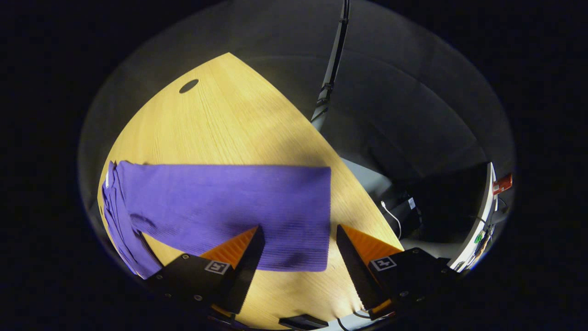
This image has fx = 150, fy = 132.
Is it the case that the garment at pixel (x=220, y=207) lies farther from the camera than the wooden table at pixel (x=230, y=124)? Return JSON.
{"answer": false}

